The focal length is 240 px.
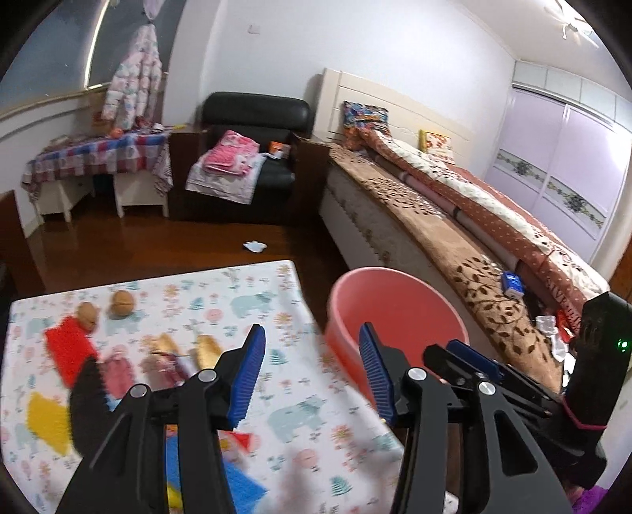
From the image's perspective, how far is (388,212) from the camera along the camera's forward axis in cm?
80.9

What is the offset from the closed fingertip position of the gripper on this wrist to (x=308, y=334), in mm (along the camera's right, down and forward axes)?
(-7, 49, 171)

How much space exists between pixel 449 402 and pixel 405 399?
0.016 m

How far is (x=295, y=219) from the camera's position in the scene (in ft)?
4.775

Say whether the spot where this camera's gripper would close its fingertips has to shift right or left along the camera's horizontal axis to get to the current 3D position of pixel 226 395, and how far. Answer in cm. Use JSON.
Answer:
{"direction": "left", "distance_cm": 2.8}

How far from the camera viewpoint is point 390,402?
6.9 centimetres

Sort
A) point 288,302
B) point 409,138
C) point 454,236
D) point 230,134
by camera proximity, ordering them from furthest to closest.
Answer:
point 409,138 > point 230,134 > point 454,236 > point 288,302

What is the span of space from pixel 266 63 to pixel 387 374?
2.080 meters

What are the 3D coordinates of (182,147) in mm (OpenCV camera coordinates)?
(-695, -640, 1037)

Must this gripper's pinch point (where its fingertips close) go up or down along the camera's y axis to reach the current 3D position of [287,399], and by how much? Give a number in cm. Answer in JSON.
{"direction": "down", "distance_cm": 10.5}

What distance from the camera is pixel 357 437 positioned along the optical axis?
20.6cm

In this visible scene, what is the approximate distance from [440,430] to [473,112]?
116.30 inches

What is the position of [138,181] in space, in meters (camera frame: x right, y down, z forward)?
(-1.056, -0.523, 1.112)

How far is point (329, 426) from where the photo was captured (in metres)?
0.214

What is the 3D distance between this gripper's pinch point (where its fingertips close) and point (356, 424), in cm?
16.2

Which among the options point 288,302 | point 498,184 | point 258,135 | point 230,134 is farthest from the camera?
point 498,184

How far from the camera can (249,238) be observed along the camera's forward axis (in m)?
1.306

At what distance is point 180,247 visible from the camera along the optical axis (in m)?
1.134

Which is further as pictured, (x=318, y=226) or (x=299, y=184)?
(x=318, y=226)

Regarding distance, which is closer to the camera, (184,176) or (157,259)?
(157,259)

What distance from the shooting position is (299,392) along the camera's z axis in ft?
0.793

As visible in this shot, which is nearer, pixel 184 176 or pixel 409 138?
pixel 184 176

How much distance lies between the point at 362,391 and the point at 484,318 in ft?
1.196

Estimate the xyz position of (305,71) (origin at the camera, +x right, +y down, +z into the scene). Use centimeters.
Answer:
(-6.4, -153.9, 145.0)

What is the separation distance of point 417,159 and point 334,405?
3.851 ft

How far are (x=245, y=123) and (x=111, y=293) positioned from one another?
159.2 cm

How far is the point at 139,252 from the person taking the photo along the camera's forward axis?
1.033 metres
